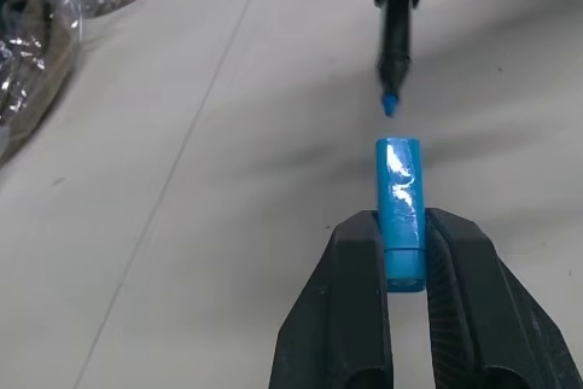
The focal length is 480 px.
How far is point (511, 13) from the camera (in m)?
0.278
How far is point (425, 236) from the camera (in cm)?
9.8
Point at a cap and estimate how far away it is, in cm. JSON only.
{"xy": [400, 201], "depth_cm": 10.2}
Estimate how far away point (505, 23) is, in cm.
27.4
